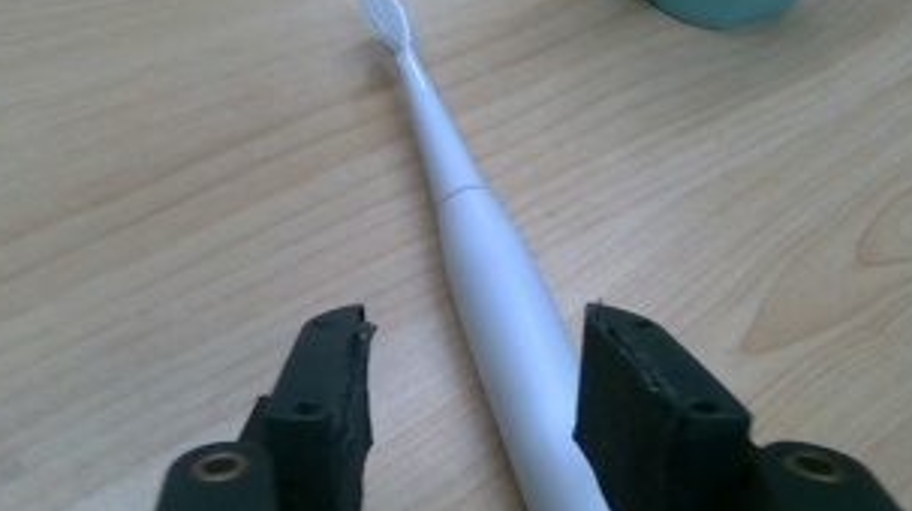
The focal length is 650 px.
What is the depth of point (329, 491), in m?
0.07
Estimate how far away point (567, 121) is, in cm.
21.3
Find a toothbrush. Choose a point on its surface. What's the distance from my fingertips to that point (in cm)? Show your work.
Where the fingertips would meet: pixel (465, 359), depth ≈ 11.2 cm
Toothbrush: pixel (507, 305), depth ≈ 16.5 cm
Forward = object depth - fingertip depth = 16.5 - 11.2 = 5.3 cm
Right of the fingertips ≈ 1.6 cm
Down from the fingertips ≈ -1.1 cm
Straight-line distance = √(forward² + right² + down²) = √(5.3² + 1.6² + (-1.1)²) = 5.6 cm
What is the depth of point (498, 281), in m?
0.17
